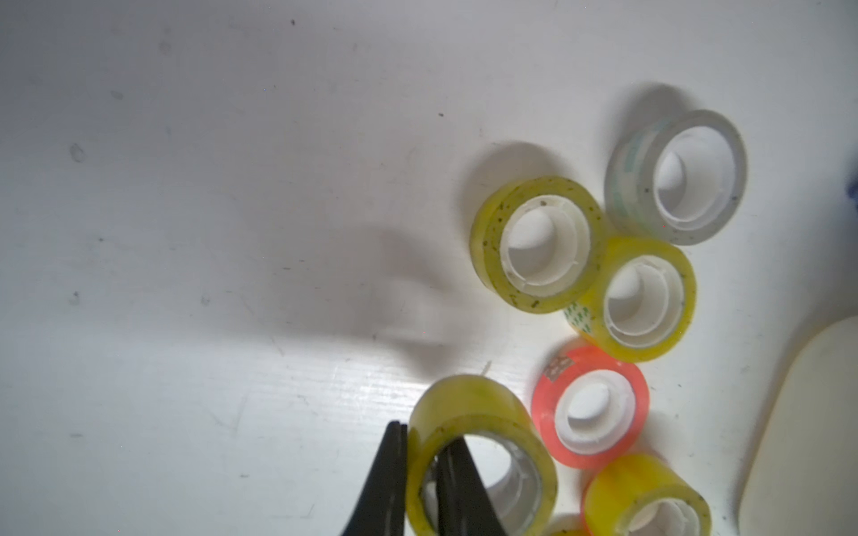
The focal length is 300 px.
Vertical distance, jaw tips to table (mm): 36
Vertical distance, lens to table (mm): 120
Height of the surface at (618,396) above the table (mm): 0
